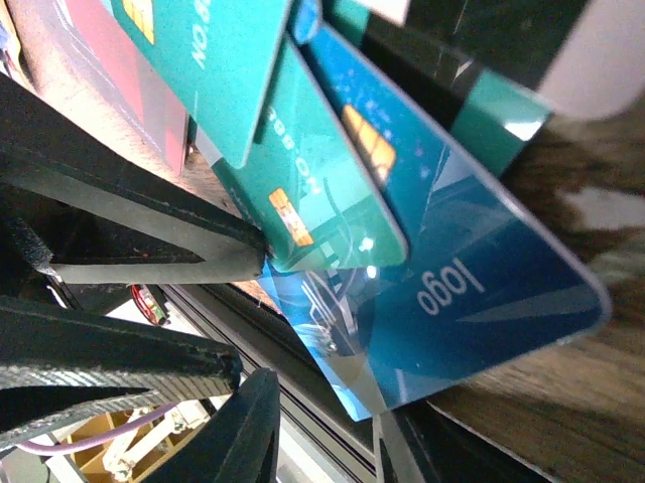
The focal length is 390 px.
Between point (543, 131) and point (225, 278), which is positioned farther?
point (225, 278)

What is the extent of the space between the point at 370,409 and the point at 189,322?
25.0cm

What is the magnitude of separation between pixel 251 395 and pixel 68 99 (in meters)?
0.187

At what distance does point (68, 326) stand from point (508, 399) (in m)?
0.067

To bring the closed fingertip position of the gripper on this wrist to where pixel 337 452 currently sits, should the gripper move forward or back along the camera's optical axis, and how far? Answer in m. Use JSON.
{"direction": "forward", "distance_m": 0.059}

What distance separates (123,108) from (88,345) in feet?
0.289

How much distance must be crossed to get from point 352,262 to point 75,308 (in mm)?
431

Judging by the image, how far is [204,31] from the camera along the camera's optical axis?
4.9 cm

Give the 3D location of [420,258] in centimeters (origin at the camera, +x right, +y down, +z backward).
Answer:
(1.3, 0.2, -4.9)

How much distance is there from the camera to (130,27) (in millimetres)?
64

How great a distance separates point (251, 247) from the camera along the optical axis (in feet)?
0.279

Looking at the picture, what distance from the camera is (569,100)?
2.7cm

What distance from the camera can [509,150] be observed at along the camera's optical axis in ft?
0.108

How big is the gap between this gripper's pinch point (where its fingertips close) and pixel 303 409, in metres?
0.071

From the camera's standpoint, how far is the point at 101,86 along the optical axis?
0.421ft

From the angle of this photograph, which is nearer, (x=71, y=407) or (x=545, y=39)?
(x=545, y=39)

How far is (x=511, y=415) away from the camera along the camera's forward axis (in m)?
0.055

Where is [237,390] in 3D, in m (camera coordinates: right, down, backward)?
(-0.016, 0.029, -0.075)

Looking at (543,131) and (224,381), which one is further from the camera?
(224,381)

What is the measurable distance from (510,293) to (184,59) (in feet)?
0.175

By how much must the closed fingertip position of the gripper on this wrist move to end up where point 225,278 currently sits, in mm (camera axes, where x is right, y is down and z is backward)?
(-25, -25, -4)

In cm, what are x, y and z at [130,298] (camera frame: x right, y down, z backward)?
(-21.3, 6.4, -43.8)

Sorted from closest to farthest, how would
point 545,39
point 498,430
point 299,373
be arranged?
point 545,39, point 498,430, point 299,373

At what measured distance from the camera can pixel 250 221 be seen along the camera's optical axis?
88mm

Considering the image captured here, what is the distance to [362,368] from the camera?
8.1cm

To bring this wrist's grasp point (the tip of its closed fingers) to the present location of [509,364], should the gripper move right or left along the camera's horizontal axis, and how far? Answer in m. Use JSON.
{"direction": "right", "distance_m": 0.023}

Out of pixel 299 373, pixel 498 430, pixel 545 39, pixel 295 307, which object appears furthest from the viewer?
pixel 299 373
